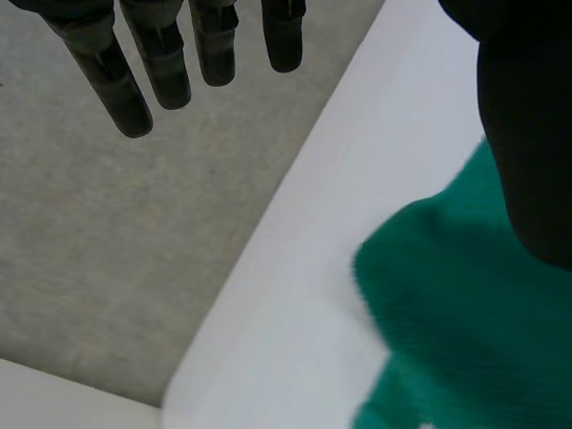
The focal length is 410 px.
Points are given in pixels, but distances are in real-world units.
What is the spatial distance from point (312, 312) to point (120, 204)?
0.346 m

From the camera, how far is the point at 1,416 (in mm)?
478

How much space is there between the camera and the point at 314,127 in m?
0.637

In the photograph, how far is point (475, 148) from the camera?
280 mm

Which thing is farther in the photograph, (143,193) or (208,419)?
(143,193)

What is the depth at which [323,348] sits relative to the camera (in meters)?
0.321

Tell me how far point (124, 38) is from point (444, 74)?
1.339 feet

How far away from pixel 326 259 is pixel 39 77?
1.414 ft

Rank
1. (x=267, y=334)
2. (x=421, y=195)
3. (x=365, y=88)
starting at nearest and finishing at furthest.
1. (x=421, y=195)
2. (x=267, y=334)
3. (x=365, y=88)

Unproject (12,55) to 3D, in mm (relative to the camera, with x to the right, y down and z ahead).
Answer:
(-334, -194, 514)

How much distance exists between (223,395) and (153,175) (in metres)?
0.312

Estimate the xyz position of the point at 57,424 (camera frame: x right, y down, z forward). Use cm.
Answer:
(-27.9, 25.7, 49.8)

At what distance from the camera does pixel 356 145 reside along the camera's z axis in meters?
0.464

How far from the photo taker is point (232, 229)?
631 millimetres

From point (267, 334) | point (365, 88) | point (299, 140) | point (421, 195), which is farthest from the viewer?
point (299, 140)

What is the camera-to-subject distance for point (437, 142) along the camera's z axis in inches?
12.95

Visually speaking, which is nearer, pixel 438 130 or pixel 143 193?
pixel 438 130

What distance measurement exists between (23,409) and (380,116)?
1.793 feet

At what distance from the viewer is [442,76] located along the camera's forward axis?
0.371 metres

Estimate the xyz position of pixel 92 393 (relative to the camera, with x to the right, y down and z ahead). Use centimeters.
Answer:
(-27.3, 25.5, 57.8)

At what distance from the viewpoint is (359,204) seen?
38.8 cm

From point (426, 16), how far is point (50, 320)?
622 millimetres

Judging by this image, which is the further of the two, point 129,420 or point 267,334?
point 129,420
